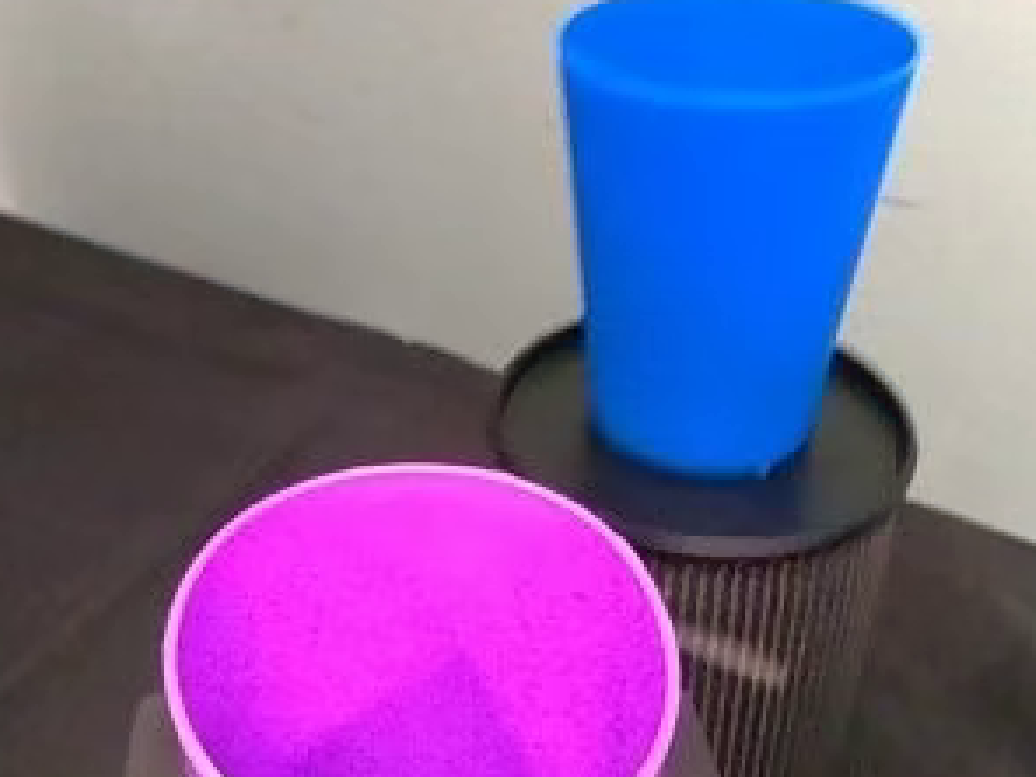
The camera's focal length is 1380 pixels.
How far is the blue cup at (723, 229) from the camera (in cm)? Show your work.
Actual span ≈ 4.9 cm
Endpoints: (579, 229), (866, 229)
Apparent span = 866 − 579 = 287 px
Depth = focal length × actual span / apparent span = 1380 × 4.9 / 287 = 23.6 cm
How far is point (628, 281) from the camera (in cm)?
25.0
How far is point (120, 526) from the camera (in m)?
0.410
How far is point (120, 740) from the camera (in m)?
0.341
